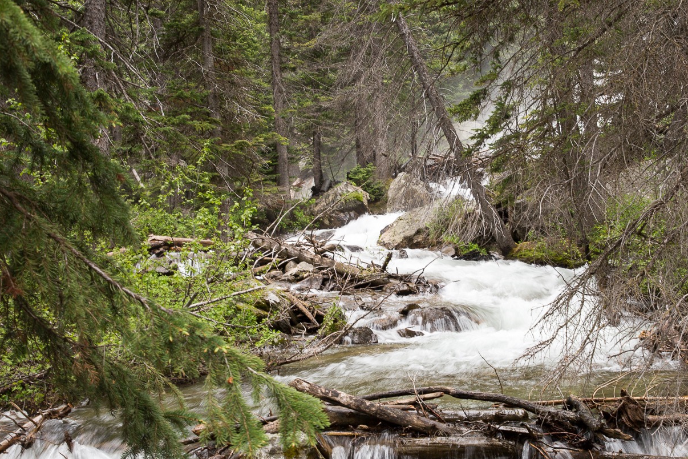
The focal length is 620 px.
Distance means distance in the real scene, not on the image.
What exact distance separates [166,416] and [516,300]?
31.9 feet

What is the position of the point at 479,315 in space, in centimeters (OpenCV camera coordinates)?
(262, 165, 1161)

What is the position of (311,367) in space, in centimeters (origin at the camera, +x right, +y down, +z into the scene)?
(-47, 209, 936)

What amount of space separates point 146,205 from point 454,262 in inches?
337

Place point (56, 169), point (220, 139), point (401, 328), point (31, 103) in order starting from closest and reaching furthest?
point (31, 103) < point (56, 169) < point (401, 328) < point (220, 139)

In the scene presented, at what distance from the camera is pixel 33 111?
312 cm

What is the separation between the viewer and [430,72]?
52.5 feet

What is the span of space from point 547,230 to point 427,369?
344 centimetres

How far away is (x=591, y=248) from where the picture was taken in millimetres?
8043

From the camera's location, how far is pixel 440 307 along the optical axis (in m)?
11.6

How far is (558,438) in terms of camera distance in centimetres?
515

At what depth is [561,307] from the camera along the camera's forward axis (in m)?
4.41

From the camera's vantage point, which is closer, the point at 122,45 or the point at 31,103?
the point at 31,103

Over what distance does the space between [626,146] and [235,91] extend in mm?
14150

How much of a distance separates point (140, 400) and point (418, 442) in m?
2.41

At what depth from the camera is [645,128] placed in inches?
166

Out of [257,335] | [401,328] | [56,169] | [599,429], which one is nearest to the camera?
[56,169]

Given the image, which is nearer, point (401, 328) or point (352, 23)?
point (401, 328)

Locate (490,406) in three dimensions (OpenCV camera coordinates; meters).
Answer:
(1.58, 1.91, 6.44)

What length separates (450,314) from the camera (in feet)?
37.5

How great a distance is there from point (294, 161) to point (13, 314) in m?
27.9

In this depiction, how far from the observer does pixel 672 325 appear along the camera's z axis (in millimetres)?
3836

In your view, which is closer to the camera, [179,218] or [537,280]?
[179,218]
